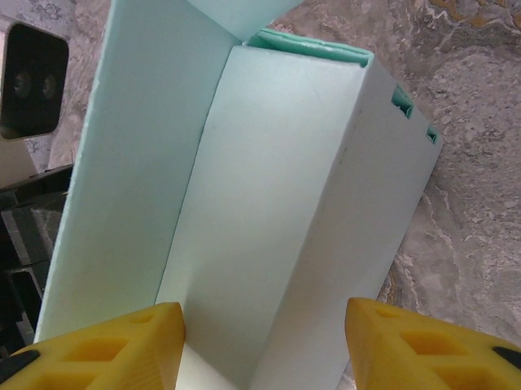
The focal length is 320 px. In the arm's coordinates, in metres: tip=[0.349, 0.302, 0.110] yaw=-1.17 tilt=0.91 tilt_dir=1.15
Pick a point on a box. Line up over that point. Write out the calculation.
Box: pixel (256, 162)
Spot straight below the gripper: (265, 315)
Gap right in the image: about 0.011 m (as if seen from straight overhead; perspective puts the point's pixel left of the landing spot)
Gap up in the image: about 0.041 m
Image right, in the arm's axes = (cos(yaw), sin(yaw)) = (cos(-1.17), sin(-1.17)) = (0.390, -0.921)
Image up, in the arm's axes = (-sin(yaw), cos(yaw)) = (0.921, 0.390)
Move = gap right * image right + gap up * image up = 0.011 * (0.390, -0.921) + 0.041 * (0.921, 0.390) = (0.042, 0.006) m
New position = tip + move = (0.349, 0.302) + (0.042, 0.006) = (0.391, 0.308) m
Distance to move = sqrt(0.042^2 + 0.006^2) = 0.042 m
Lined up before the move (within 0.02 m)? 0.042 >= 0.02, so no
